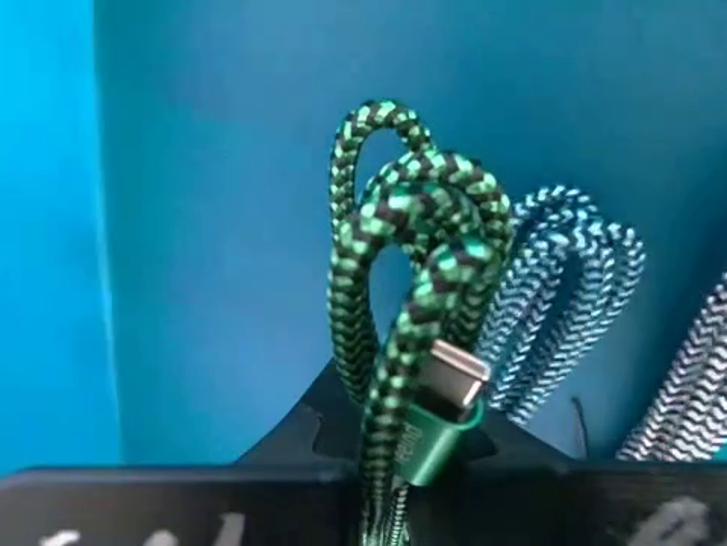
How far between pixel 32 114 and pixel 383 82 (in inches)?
3.78

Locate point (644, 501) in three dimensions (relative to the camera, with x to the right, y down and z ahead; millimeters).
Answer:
(20, 17, 37)

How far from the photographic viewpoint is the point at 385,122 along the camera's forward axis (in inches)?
3.76

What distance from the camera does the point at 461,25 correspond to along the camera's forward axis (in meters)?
0.098

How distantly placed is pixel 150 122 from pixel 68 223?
0.045 meters

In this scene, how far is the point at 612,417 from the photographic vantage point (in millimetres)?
128

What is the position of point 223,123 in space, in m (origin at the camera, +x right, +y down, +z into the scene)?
(-0.034, -0.036, 0.117)

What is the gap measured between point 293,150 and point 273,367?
67mm

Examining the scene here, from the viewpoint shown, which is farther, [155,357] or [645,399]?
[155,357]

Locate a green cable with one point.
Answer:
(405, 273)

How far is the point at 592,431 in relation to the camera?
132 mm

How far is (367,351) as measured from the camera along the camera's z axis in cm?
7.5

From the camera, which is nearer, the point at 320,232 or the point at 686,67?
the point at 686,67

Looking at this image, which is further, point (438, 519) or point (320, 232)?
point (320, 232)

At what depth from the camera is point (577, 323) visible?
0.110 meters

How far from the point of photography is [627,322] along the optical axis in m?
0.117

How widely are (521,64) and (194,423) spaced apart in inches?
5.76

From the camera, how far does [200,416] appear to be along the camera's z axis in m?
0.164
